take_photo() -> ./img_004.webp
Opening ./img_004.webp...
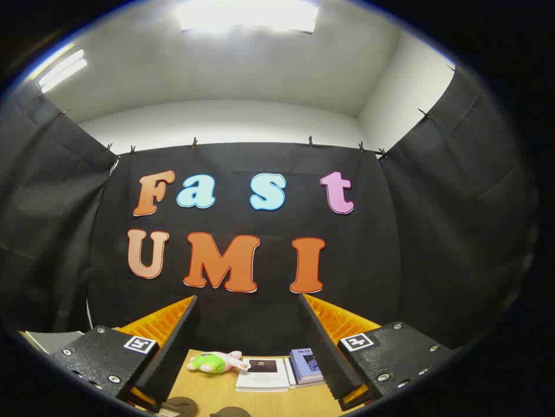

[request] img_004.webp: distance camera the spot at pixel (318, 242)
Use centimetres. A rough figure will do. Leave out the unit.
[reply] 94
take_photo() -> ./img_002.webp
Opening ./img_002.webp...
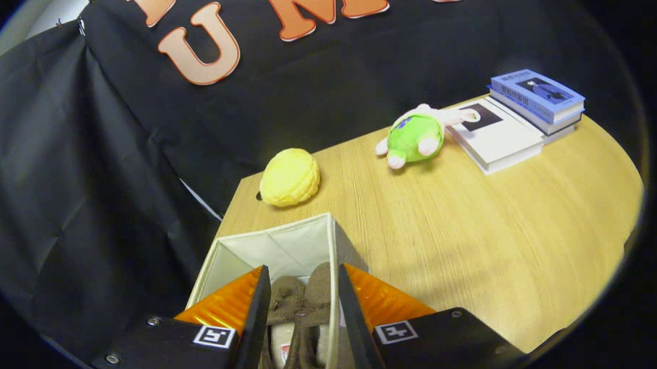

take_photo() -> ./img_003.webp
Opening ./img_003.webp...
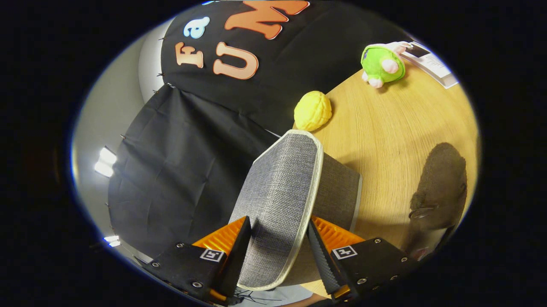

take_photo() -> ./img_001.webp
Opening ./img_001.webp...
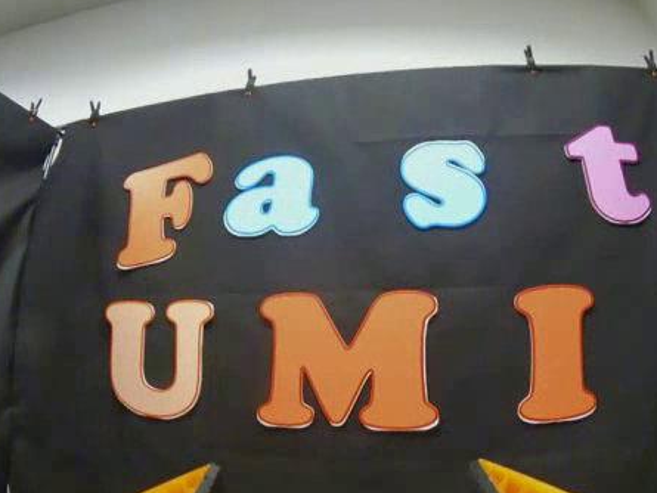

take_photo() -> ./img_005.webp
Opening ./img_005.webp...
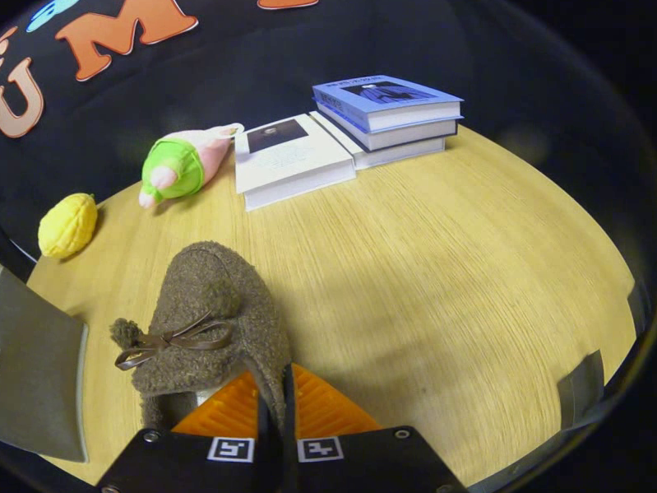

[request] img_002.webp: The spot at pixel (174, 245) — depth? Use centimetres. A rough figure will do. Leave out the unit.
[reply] 77
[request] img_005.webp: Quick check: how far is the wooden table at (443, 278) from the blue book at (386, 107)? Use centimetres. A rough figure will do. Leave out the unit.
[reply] 25
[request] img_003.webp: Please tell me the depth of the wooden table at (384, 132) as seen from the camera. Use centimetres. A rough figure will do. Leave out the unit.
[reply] 22
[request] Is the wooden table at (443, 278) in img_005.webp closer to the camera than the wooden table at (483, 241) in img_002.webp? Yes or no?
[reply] Yes
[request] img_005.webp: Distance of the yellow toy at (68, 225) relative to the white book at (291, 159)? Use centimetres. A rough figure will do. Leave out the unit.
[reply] 48
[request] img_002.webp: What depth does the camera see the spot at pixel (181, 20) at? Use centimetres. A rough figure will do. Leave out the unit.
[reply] 50
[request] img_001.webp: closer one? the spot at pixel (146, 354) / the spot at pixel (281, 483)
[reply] spot at pixel (281, 483)
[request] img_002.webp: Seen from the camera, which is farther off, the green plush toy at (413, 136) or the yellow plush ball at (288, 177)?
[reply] yellow plush ball
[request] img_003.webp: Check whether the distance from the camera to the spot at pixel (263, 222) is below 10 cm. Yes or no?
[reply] No
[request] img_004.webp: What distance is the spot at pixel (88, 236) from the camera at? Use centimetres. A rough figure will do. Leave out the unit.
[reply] 74
